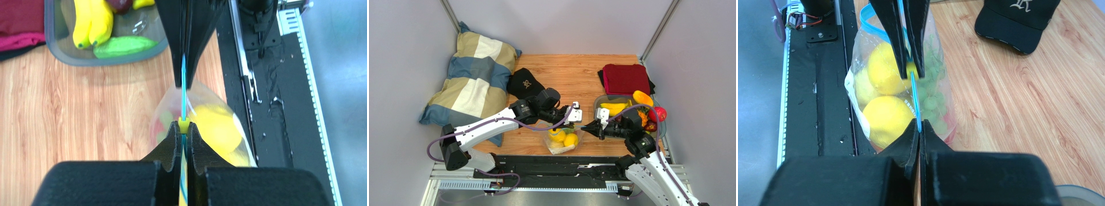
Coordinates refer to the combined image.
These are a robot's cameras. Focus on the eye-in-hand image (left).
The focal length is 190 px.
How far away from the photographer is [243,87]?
370 millimetres

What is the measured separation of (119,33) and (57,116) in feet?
0.741

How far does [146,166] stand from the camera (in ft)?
0.109

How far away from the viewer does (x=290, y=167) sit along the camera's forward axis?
0.331 m

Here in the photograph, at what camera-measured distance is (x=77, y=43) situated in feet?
1.052

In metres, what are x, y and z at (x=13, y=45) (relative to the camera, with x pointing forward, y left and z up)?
(0.405, 0.379, 0.130)

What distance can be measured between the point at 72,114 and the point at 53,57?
14.4 centimetres

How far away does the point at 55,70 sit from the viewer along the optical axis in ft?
1.361

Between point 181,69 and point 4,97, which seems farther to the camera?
point 4,97

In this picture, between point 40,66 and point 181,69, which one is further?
point 40,66

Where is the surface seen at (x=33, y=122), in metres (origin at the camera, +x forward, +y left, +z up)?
(0.405, 0.336, -0.038)

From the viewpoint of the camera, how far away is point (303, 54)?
1.169 ft

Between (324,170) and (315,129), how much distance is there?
0.242ft

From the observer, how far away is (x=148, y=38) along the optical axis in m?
0.399

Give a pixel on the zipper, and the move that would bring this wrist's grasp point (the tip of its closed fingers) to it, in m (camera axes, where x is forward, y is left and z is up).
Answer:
(183, 81), offset (-0.004, 0.001, 0.037)

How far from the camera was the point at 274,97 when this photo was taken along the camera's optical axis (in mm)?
353
